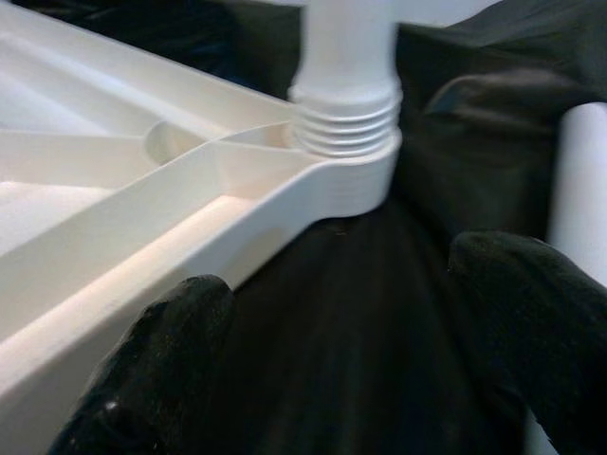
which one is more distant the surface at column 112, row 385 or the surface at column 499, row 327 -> the surface at column 499, row 327
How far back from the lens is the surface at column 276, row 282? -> approx. 16.9 cm
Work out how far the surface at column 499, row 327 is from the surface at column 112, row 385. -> approx. 7.5 cm
